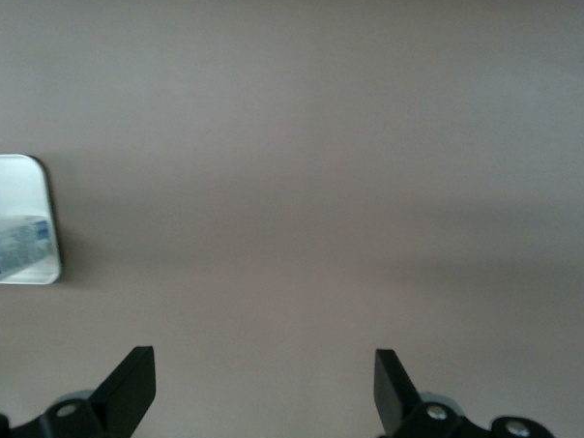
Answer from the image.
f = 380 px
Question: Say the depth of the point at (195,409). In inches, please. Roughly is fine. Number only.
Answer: 26

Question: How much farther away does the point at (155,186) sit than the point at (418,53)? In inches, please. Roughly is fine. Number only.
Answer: 3

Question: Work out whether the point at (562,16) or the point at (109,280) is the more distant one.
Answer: point at (109,280)

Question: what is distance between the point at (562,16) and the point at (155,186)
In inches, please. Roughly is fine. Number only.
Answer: 24

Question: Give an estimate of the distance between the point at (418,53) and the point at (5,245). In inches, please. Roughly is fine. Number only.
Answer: 25

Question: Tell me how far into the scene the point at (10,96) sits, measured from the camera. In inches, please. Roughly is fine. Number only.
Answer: 23

